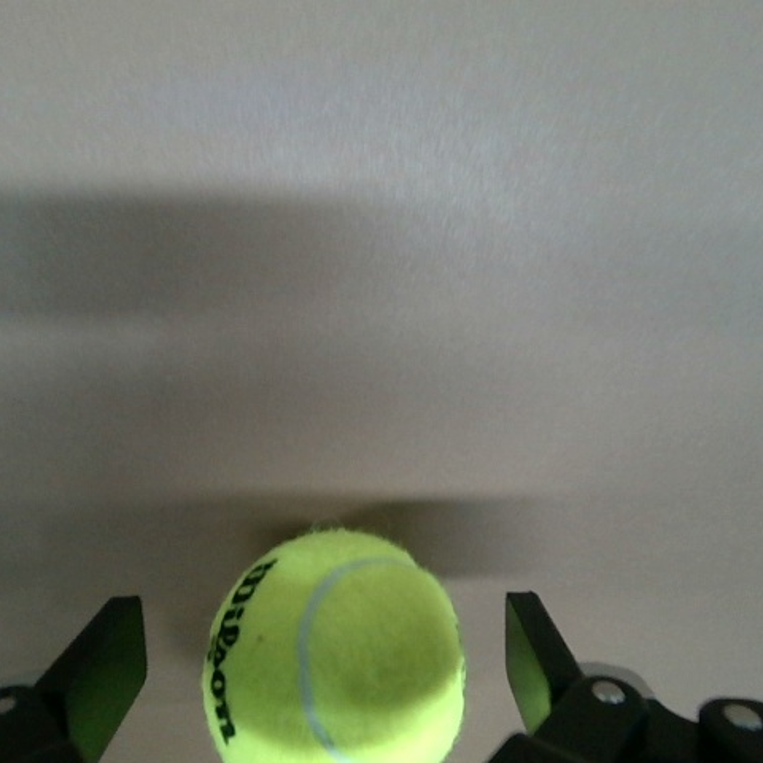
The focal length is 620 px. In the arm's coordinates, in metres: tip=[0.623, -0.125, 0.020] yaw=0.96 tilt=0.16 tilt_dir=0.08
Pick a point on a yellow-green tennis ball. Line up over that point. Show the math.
Yellow-green tennis ball: pixel (336, 663)
Where the gripper would land: (325, 607)
Offset right in the image ~ 0.001 m
Offset up in the image ~ 0.007 m, ignoring height (the point only appears below the landing spot because of the viewpoint)
Image right, in the arm's axes = (cos(yaw), sin(yaw)) = (cos(0.96), sin(0.96)) = (0.574, 0.819)
Image up, in the arm's axes = (-sin(yaw), cos(yaw)) = (-0.819, 0.574)
Move = offset right * image right + offset up * image up = 0.001 * (0.574, 0.819) + 0.007 * (-0.819, 0.574) = (-0.005, 0.005) m
Target = tip + move = (0.623, -0.125) + (-0.005, 0.005) = (0.618, -0.120) m
Distance to move = sqrt((-0.005)**2 + 0.005**2) = 0.007 m
Lined up before the move (within 0.02 m)? 0.007 < 0.02, so yes
